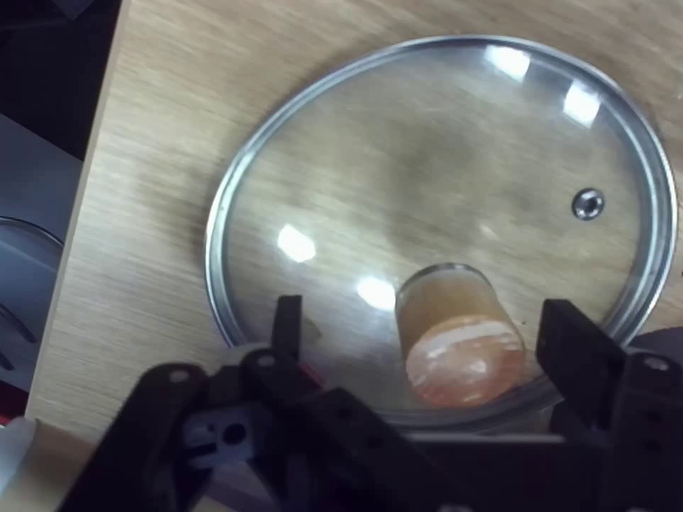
Q1. More than 10 cm between the camera and the desk @ <144, 234>? Write 1 for yes and 0 for no.
A1. 1

Q2. Kindly provide the distance between the lid @ <442, 191> and the desk @ <144, 234>. Measure in centimetres. Roughly is fine. Just the number.
A2. 12

Q3. How much is the distance from the spot at pixel <33, 59> to the spot at pixel <486, 86>? Measure in centimetres. Roughly is fine. Just the number.
A3. 99

Q4. What depth does the camera see the spot at pixel <546, 40> at? Measure in centimetres. Roughly is fine. Just the number.
A4. 18

Q5. Find the real distance, not the image one, between the spot at pixel <408, 404> and the spot at pixel <595, 423>. Measure in centimetres. Roughly is fine. Just the number.
A5. 13

